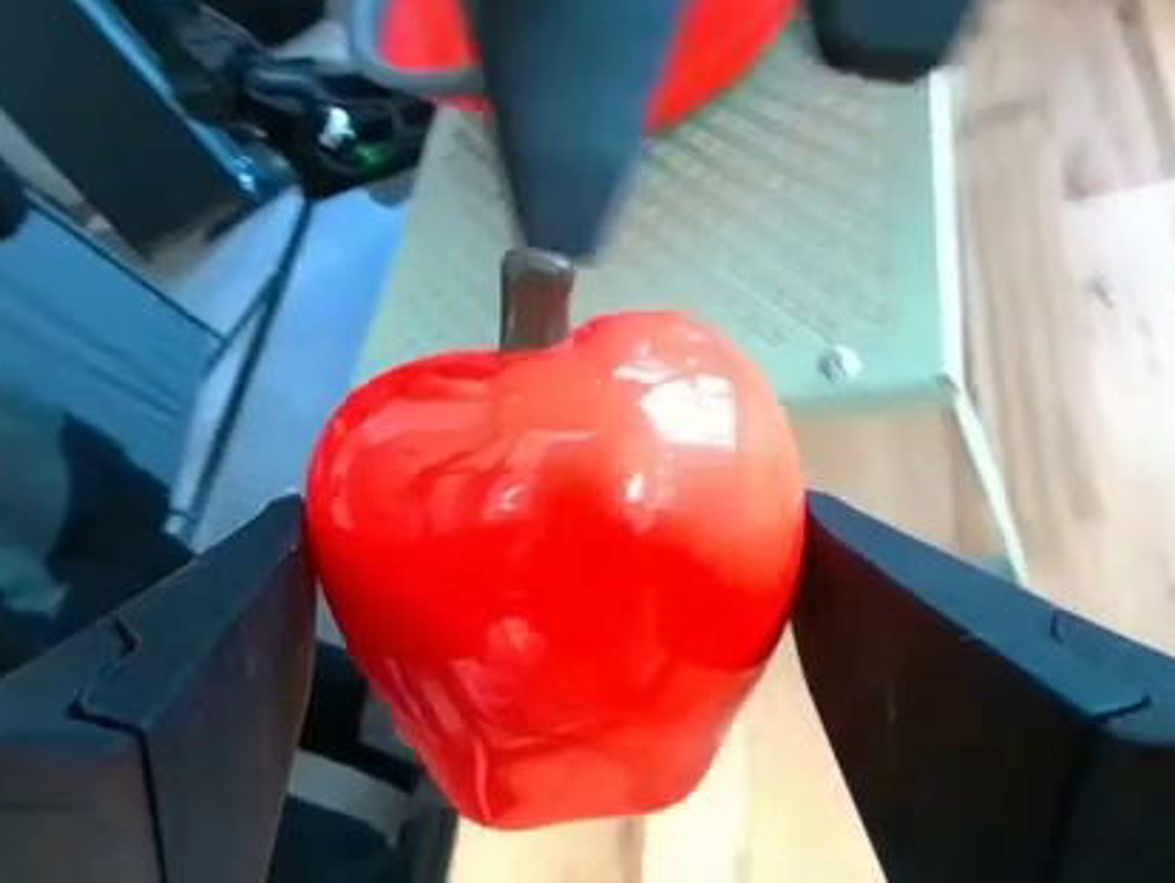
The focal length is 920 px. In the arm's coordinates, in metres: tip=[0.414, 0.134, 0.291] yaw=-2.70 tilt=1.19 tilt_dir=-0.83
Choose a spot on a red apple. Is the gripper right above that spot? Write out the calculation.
Red apple: at (552, 557)
Where the gripper would land: (566, 527)
Error right in the picture ≈ 0.008 m
Error up in the picture ≈ -0.016 m
Picture right, in the arm's axes = (cos(yaw), sin(yaw)) = (cos(-2.70), sin(-2.70)) = (-0.904, -0.427)
Picture up, in the arm's axes = (-sin(yaw), cos(yaw)) = (0.427, -0.904)
Move = error right × picture right + error up × picture up = 0.008 × (-0.904, -0.427) + (-0.016) × (0.427, -0.904) = (-0.014, 0.011) m
Goal = tip + move = (0.414, 0.134) + (-0.014, 0.011) = (0.400, 0.145) m
Distance to move = √((-0.014)² + 0.011²) = 0.018 m
Lined up (within 0.02 m)? 0.018 < 0.02, so yes
